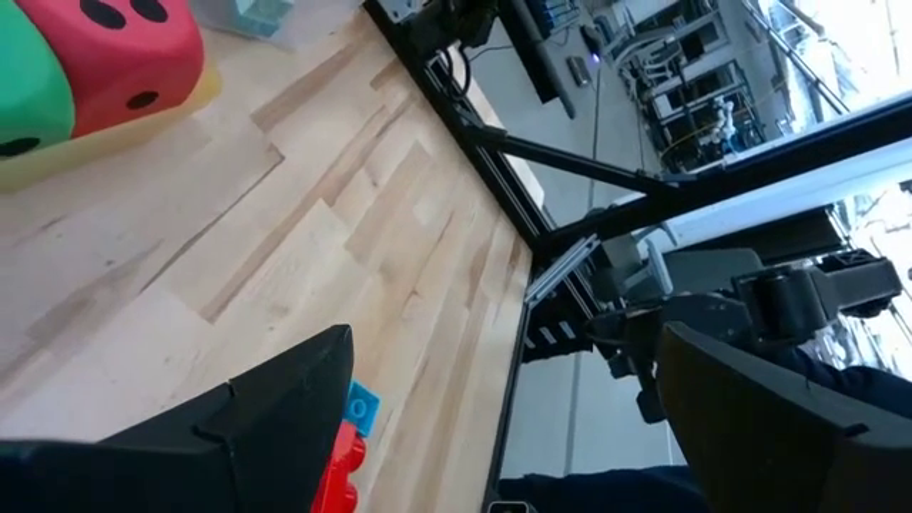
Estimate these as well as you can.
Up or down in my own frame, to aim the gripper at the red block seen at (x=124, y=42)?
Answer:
up
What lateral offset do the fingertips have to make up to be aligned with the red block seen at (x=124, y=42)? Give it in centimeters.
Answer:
left: 17.0 centimeters
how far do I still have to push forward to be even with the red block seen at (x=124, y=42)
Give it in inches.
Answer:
approximately 5.6 inches
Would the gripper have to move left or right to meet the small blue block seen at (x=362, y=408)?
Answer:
left
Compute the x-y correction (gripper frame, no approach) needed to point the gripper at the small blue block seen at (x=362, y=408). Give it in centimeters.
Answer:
left: 8.5 centimeters and down: 17.0 centimeters
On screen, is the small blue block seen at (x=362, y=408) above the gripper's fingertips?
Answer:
no
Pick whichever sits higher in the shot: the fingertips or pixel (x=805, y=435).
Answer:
the fingertips
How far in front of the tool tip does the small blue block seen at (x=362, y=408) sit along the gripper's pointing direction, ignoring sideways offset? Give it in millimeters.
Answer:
approximately 195 millimeters
